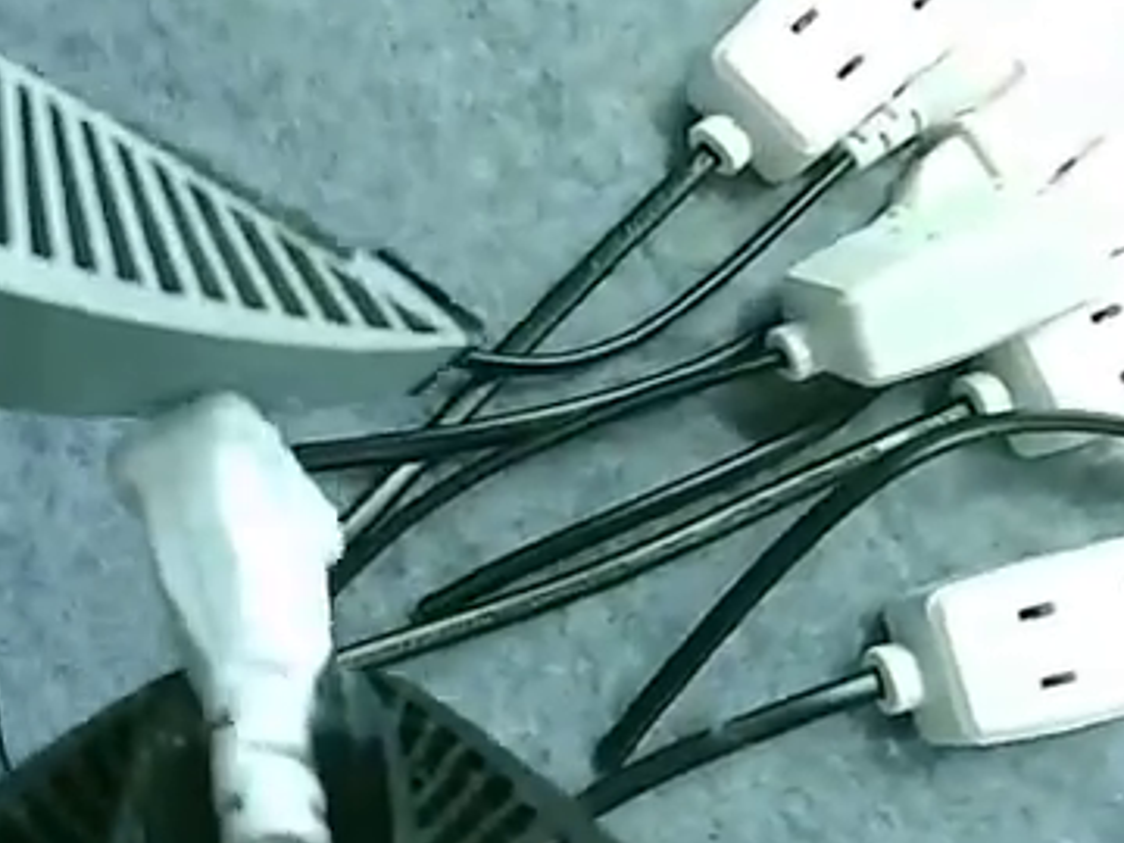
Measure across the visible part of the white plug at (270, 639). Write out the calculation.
Physical size ≈ 3.8 cm
Opposite edges: (198, 399), (330, 839)
Apparent size = √((330 − 198)² + (839 − 399)²) = 459 px
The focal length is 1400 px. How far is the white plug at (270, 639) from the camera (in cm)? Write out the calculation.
Distance = focal length × physical size ÷ apparent size = 1400 × 3.8 ÷ 459 = 11.6 cm
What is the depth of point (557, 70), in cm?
26.9
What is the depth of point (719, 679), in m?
0.247
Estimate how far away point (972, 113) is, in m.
0.269
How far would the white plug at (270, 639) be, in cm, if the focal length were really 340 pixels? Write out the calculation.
Distance = focal length × physical size ÷ apparent size = 340 × 3.8 ÷ 459 = 2.8 cm
